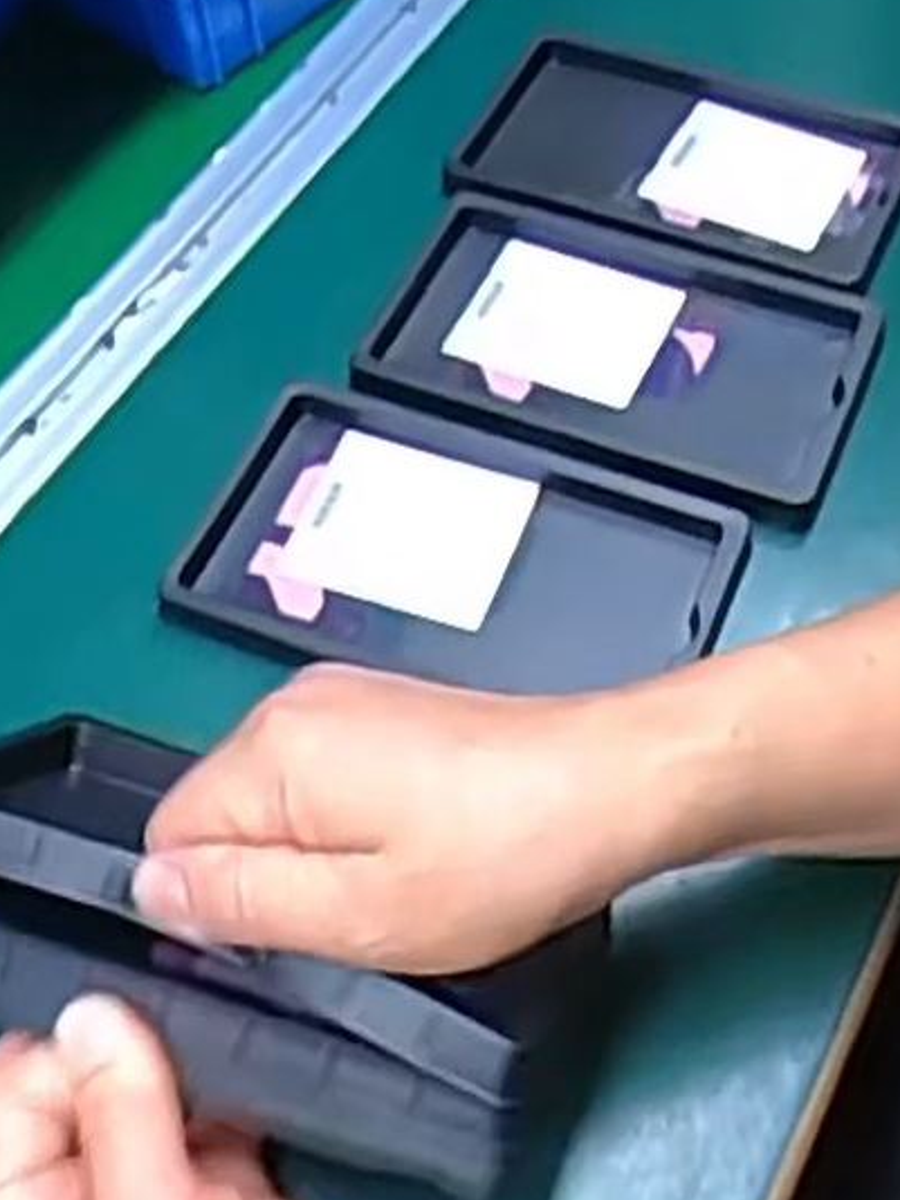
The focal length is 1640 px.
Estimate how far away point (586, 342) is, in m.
0.549
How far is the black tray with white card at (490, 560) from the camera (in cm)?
50.4
